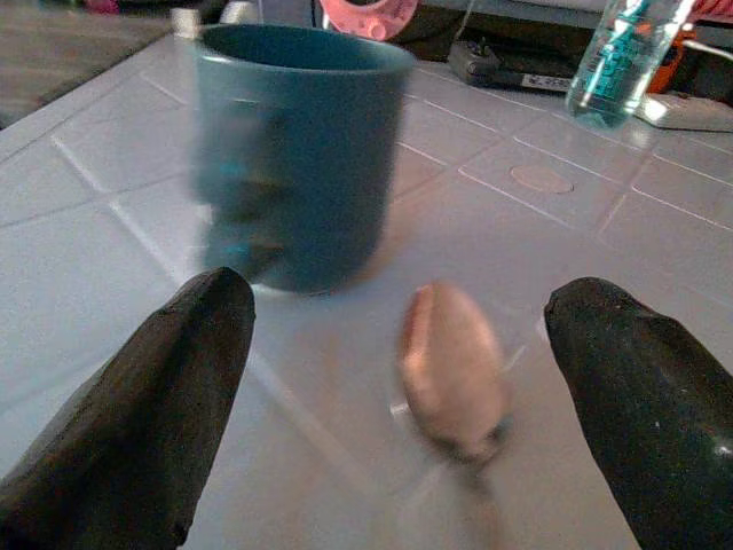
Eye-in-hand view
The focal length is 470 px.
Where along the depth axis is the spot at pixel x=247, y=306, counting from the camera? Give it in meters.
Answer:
0.098
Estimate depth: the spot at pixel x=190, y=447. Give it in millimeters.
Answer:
69
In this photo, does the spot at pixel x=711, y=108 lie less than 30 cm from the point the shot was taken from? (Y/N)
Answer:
N
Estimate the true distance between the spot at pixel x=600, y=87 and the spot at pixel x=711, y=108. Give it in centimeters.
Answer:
14.9
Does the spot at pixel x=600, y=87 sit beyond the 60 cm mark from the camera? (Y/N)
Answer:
N
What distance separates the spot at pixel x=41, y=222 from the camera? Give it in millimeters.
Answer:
201
